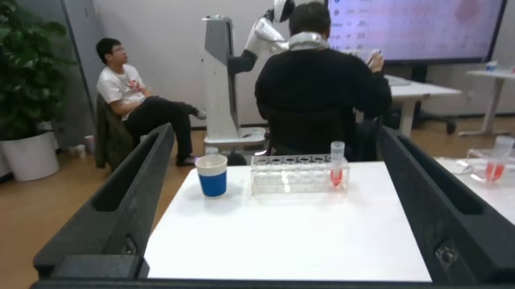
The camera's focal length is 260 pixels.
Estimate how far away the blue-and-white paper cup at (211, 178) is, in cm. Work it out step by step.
True size ≈ 10.6 cm
Opposite edges: (211, 155), (211, 197)
Apparent size = 197 − 155 = 42 px
Depth = focal length × true size ÷ apparent size = 260 × 10.6 ÷ 42 = 65.6 cm
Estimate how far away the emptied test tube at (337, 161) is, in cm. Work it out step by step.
True size ≈ 11.4 cm
Opposite edges: (337, 186), (338, 141)
Apparent size = √((338 − 337)² + (186 − 141)²) = 45 px
Depth = focal length × true size ÷ apparent size = 260 × 11.4 ÷ 45 = 65.9 cm
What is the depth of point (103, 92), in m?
2.205
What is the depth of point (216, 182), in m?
0.617
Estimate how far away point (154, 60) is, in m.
3.384
